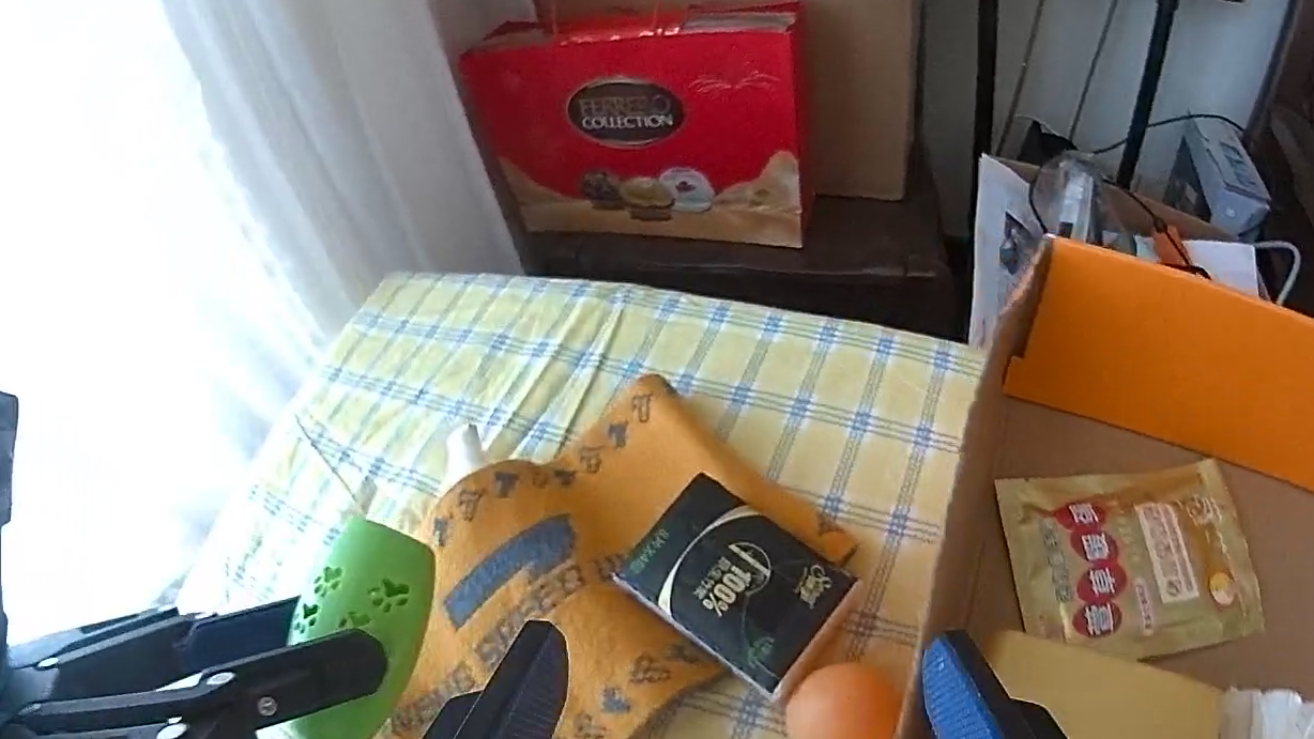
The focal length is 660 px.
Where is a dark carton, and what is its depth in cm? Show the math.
Location: (750, 597)
Edges: (651, 527), (815, 639)
Apparent span = √((815 - 651)² + (639 - 527)²) = 199 px
True span ≈ 7.0 cm
Depth = focal length × true span / apparent span = 660 × 7.0 / 199 = 23.2 cm
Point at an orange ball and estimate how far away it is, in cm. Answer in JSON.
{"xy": [843, 714], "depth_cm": 19.6}
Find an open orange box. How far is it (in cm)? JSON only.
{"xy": [1221, 362], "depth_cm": 22.2}
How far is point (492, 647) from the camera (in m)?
0.23
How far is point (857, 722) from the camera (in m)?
0.19
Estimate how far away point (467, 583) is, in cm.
23.6
